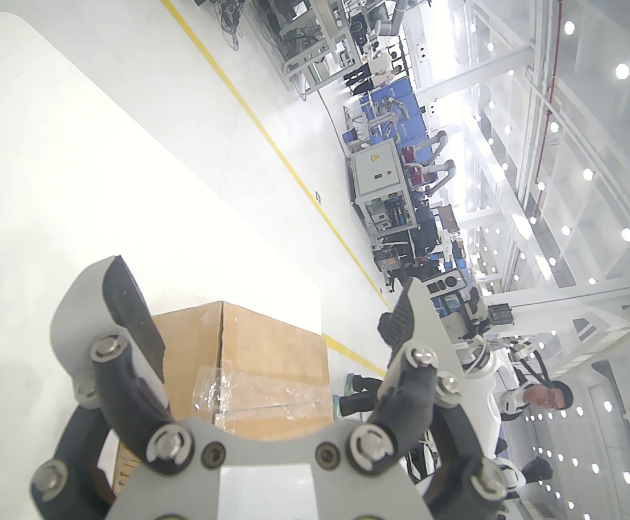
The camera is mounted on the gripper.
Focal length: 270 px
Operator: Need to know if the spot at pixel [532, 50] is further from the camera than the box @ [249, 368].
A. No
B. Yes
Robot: B. Yes
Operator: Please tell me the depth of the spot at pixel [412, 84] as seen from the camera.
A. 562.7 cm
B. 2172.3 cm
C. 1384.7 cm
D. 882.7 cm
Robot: A. 562.7 cm
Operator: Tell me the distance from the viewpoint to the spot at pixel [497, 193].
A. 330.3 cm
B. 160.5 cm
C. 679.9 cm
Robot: C. 679.9 cm
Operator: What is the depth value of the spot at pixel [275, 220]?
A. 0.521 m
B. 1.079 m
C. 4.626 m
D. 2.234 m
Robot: D. 2.234 m
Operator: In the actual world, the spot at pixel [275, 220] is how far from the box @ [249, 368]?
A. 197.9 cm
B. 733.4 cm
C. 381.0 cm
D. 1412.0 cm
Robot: A. 197.9 cm
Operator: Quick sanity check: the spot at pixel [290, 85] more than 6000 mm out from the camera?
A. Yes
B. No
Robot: B. No
